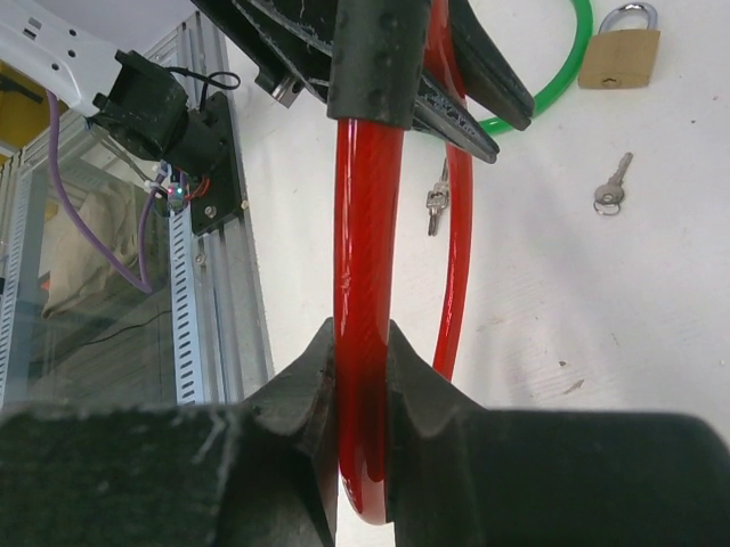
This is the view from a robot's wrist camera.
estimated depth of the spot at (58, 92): 15.5 in.
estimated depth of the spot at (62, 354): 26.8 in.
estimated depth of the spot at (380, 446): 4.2 in.
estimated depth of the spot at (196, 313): 18.9 in.
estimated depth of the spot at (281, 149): 19.4 in.
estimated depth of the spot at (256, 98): 21.4 in.
